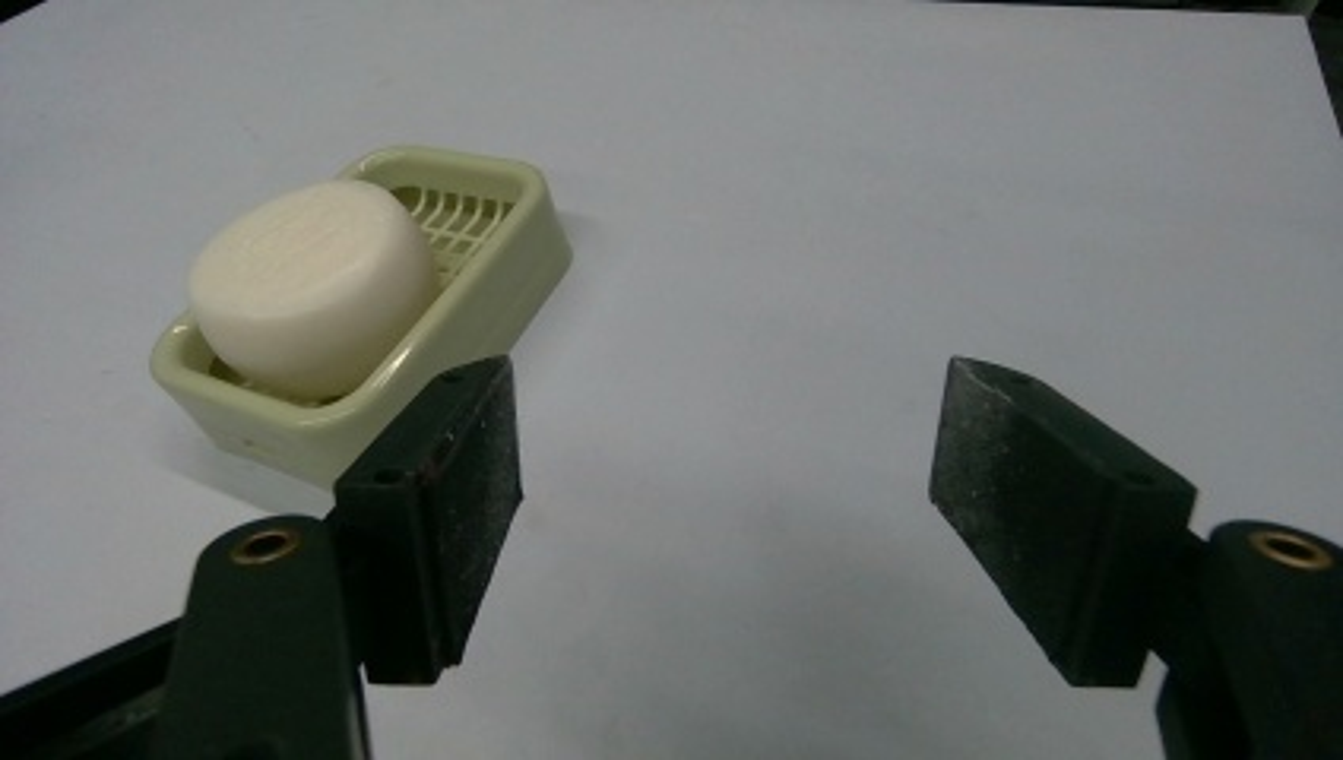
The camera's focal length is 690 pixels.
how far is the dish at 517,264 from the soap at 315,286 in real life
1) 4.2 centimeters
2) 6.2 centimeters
2
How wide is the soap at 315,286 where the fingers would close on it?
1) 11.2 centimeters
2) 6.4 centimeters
2
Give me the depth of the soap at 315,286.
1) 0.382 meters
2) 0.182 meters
2
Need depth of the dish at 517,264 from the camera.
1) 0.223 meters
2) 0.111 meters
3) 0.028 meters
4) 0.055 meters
1
